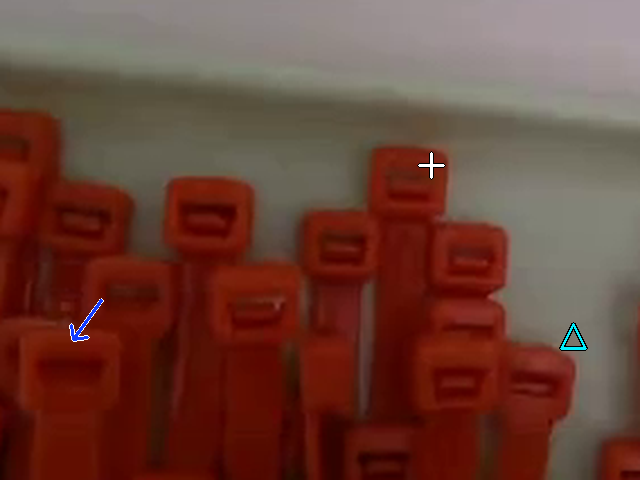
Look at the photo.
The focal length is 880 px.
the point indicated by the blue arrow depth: 95 mm
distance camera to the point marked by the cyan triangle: 107 mm
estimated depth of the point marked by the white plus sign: 105 mm
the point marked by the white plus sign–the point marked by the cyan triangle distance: 28 mm
